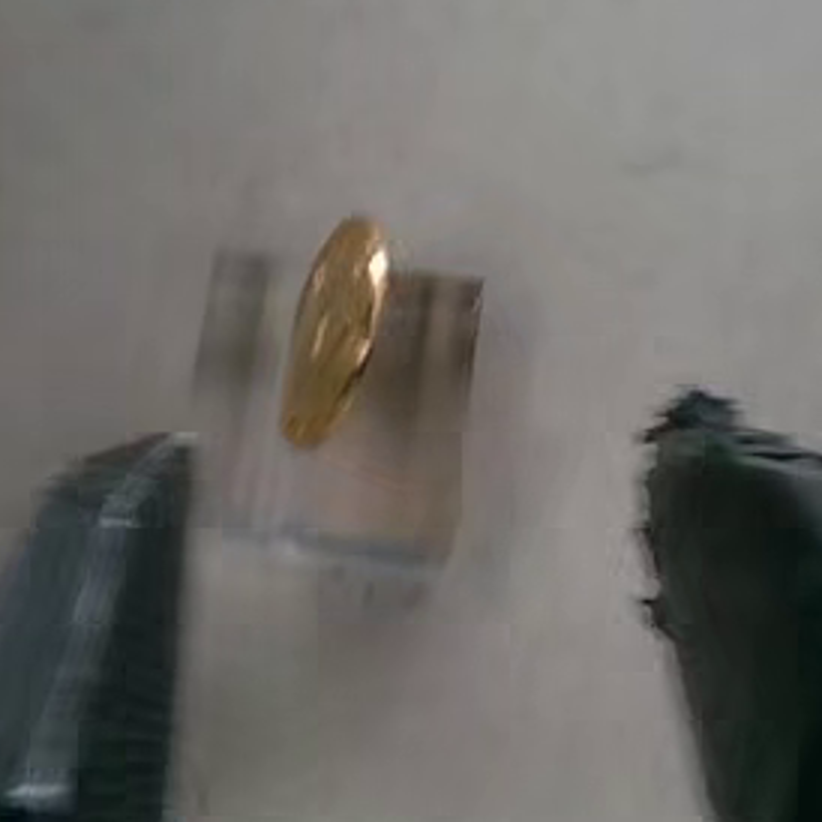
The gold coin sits 12 centimetres from the camera.
